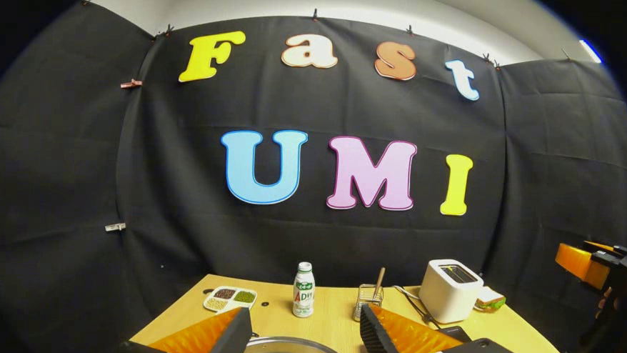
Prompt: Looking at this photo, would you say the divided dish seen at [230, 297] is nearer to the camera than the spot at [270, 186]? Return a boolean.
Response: true

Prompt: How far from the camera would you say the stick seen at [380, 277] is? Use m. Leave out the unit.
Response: 0.624

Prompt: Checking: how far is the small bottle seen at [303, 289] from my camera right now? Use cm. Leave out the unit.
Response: 55.8

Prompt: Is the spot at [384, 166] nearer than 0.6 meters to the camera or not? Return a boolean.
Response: false

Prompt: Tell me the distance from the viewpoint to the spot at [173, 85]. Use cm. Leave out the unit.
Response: 87.1

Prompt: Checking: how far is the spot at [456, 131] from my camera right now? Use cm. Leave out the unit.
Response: 88.5

